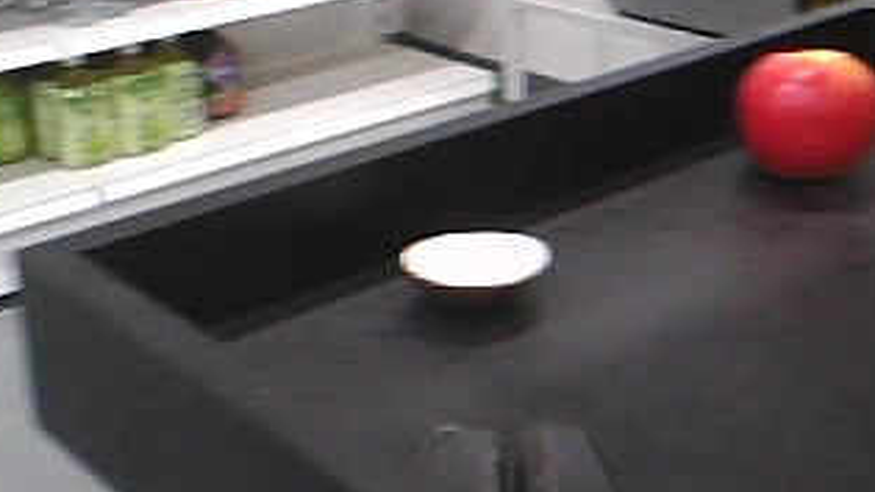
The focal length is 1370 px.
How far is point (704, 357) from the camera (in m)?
0.729
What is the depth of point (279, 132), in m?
2.774
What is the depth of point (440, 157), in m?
0.864
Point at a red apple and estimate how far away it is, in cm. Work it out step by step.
Location: (806, 104)
Endpoints: (811, 51), (811, 179)
Size in the image = 179 - 51 = 128 px
Real size ≈ 8.7 cm
Distance = focal length · real size / size in the image = 1370 · 8.7 / 128 = 93.1 cm
